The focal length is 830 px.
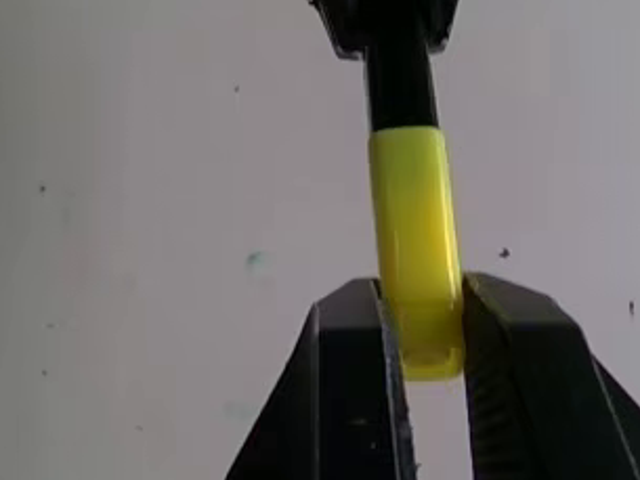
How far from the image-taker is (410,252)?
0.322ft

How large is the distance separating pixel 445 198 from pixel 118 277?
0.383 feet

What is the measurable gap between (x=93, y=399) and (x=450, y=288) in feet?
0.358

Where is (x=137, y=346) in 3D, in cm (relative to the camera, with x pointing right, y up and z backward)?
(-4.2, -2.5, -18.8)

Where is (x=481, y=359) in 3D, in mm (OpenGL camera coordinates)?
(17, -12, -85)

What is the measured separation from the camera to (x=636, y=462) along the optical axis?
65 mm

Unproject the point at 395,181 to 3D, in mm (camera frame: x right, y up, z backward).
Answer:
(9, 7, -101)

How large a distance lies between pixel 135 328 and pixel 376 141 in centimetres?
10.6

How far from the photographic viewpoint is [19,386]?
6.99 inches

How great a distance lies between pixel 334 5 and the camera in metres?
0.109

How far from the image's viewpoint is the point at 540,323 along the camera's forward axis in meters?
0.078

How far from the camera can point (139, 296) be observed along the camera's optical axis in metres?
0.196

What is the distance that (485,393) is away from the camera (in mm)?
82

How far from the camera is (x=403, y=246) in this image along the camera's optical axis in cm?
9.8

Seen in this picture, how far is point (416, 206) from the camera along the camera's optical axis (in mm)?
100
